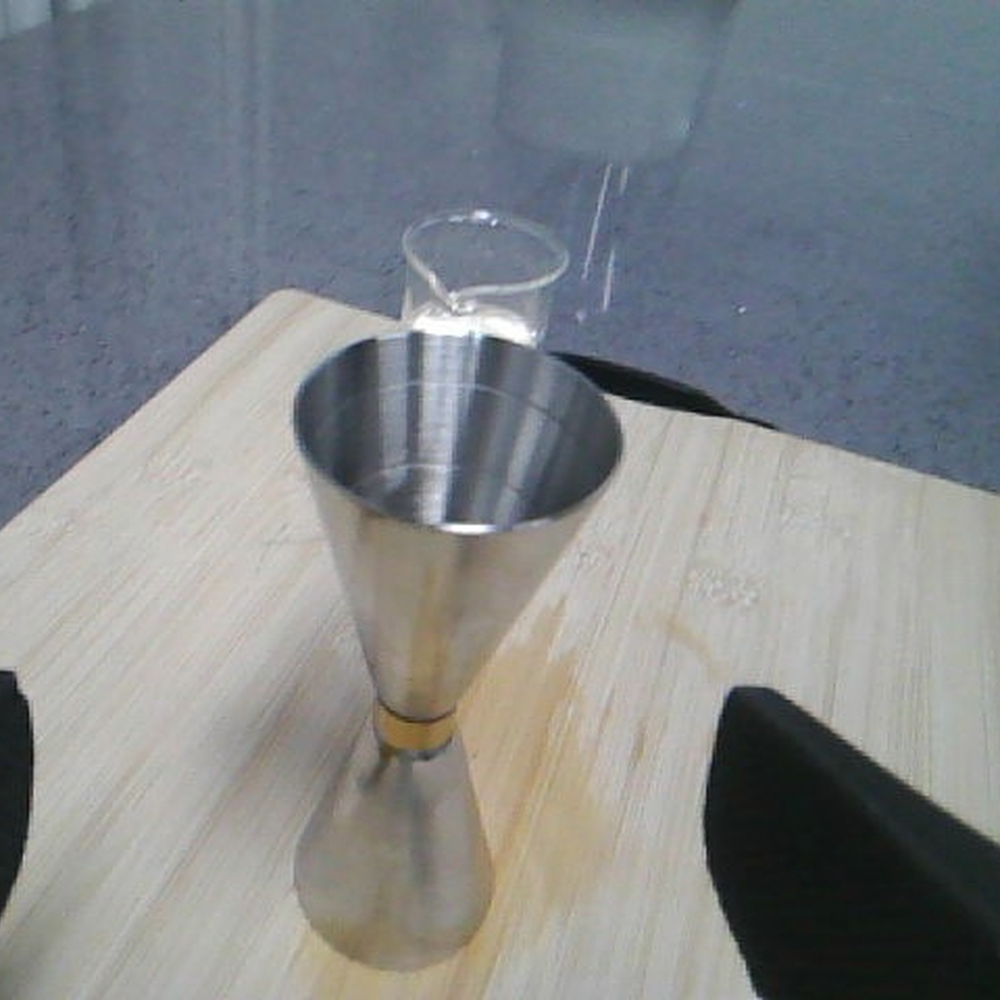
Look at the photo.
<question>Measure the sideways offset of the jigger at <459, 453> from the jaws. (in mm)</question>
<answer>Right: 14 millimeters</answer>
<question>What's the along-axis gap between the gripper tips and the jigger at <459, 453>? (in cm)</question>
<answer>6.1 centimeters</answer>
